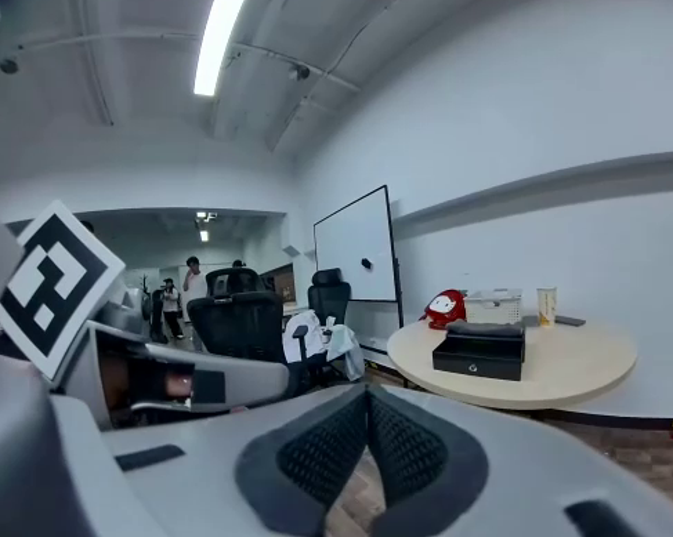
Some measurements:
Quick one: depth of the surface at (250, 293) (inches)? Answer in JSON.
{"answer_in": 37.7}
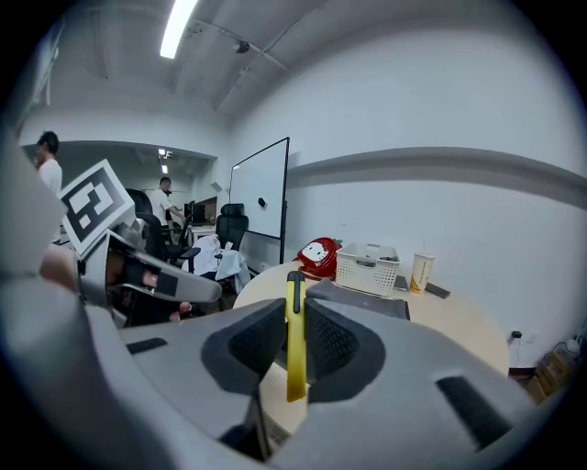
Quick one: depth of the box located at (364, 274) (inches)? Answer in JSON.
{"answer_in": 18.5}
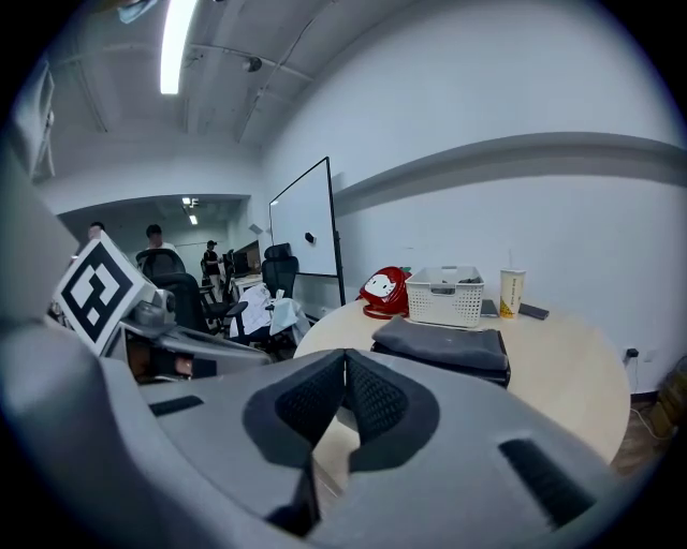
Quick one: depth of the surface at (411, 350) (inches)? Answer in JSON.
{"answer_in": 10.2}
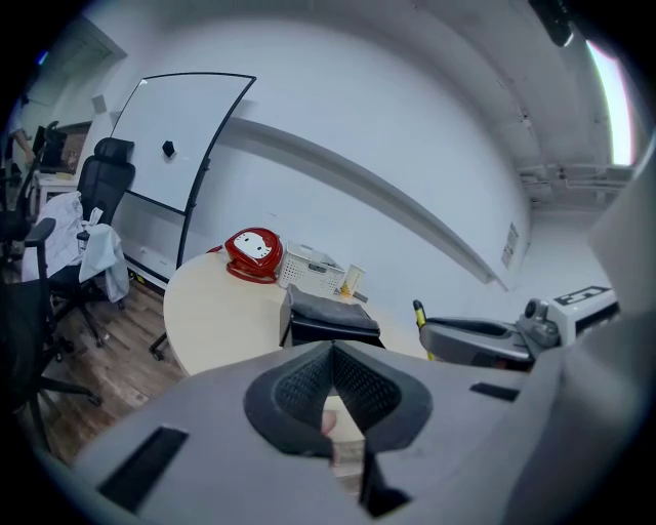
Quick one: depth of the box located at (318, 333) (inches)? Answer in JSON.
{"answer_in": 12.4}
